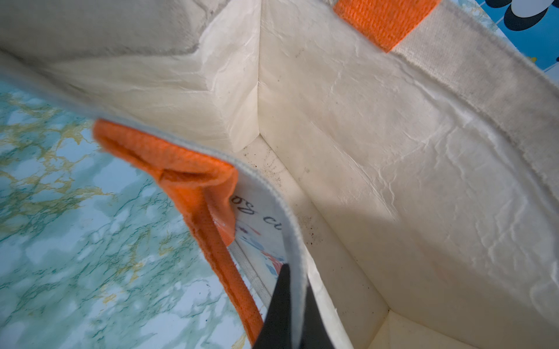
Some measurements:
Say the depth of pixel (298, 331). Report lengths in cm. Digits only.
6.0
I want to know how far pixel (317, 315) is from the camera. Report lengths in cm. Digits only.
6.5
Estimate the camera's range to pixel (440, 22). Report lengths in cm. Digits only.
9.8
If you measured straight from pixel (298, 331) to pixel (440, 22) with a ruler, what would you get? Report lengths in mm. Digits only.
142
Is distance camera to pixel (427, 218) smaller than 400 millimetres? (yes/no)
yes
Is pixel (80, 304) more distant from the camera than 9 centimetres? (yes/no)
yes
